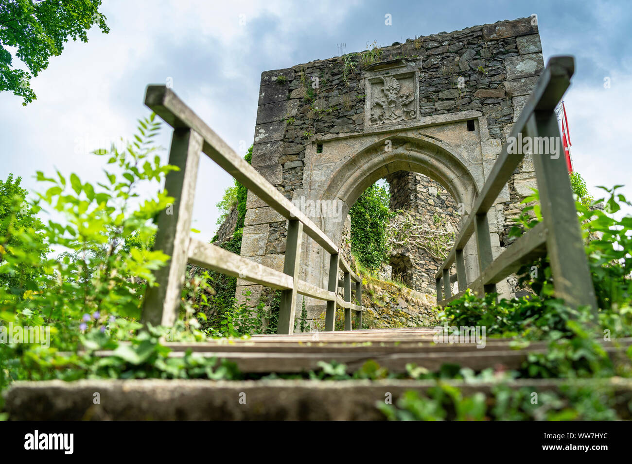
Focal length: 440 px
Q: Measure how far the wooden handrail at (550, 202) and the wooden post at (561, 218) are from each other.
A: about 9 cm
